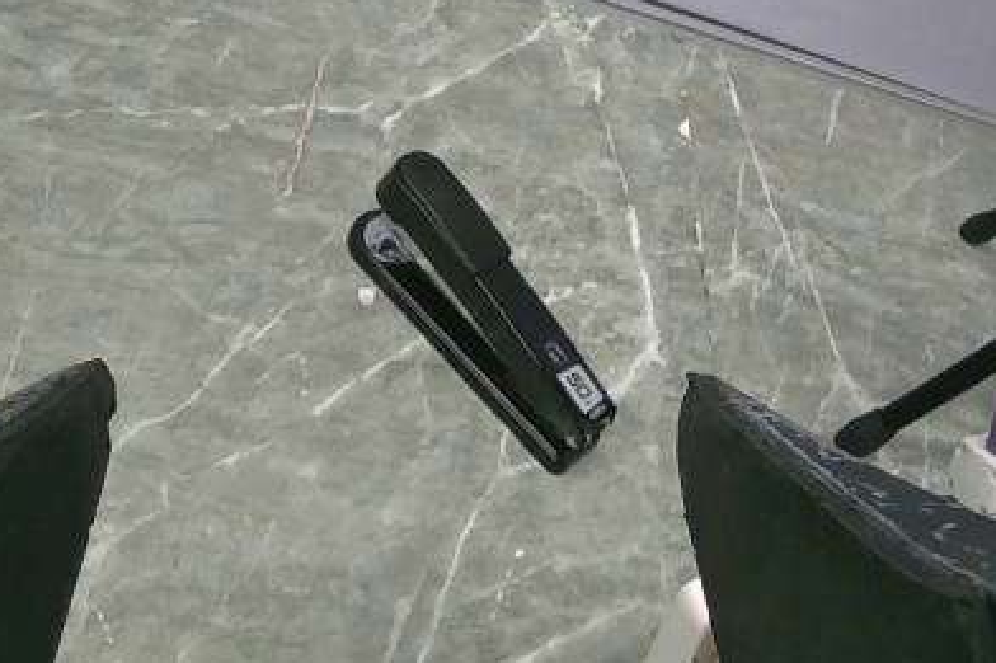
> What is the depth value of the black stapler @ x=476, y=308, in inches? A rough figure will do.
17 in
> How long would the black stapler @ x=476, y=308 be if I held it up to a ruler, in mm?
147 mm
